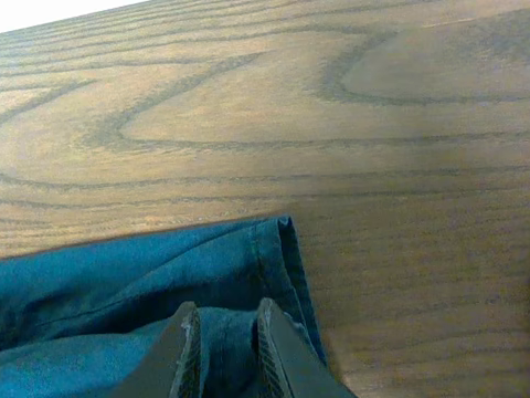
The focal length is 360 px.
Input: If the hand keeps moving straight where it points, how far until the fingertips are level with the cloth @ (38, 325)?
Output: approx. 6.4cm
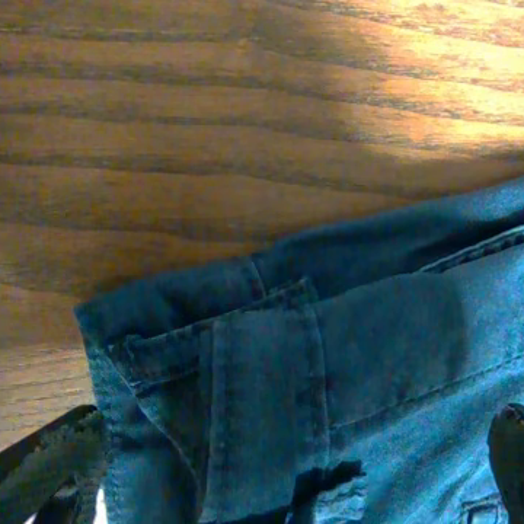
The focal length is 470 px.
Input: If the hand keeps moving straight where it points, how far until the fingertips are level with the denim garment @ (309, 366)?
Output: approx. 2.1cm
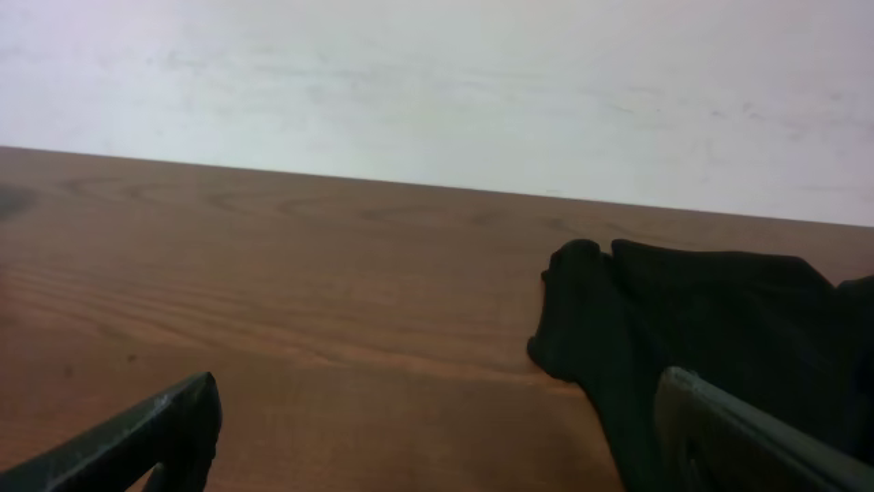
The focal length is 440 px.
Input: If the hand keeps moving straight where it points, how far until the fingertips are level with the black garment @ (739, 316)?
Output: approx. 25.1cm
